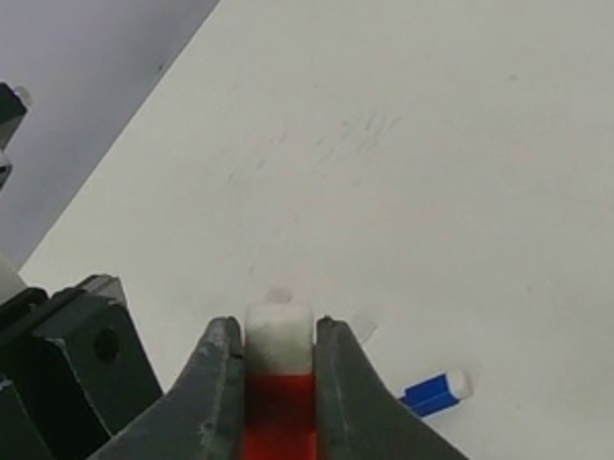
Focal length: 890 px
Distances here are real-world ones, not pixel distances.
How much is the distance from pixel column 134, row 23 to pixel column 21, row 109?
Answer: About 69.6 cm.
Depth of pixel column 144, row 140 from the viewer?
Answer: About 73.7 cm.
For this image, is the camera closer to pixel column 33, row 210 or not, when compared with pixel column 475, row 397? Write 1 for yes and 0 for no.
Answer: 0
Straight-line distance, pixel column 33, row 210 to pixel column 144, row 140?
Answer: About 15.4 cm.
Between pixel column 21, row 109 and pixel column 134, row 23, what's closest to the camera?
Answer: Pixel column 21, row 109.
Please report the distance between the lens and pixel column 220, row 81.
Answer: About 73.0 cm.
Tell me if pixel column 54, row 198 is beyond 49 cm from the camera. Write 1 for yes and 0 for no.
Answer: 1
